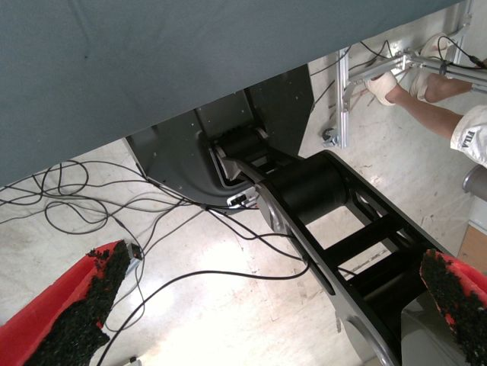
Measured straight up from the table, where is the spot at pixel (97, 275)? approximately 196 millimeters
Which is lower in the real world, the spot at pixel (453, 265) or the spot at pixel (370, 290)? the spot at pixel (370, 290)
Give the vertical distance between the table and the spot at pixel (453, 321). approximately 242 millimeters
